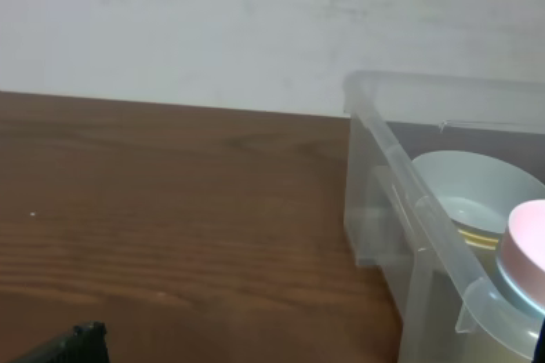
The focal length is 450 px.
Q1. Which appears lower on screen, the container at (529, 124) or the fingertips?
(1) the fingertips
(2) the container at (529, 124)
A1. 1

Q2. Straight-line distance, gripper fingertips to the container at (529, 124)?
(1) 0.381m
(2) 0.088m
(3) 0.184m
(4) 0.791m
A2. 1

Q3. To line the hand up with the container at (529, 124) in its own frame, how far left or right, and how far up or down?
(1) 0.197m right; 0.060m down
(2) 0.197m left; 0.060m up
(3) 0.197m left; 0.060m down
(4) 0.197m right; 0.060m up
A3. 1

